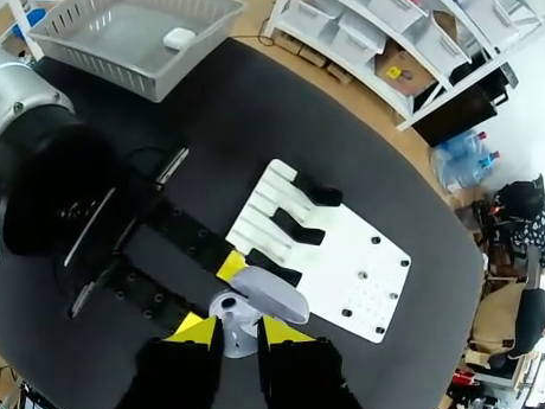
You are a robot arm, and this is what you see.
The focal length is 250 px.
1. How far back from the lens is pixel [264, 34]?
57.0 inches
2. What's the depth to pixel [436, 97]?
52.5 inches
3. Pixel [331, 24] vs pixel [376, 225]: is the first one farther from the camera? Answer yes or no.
yes
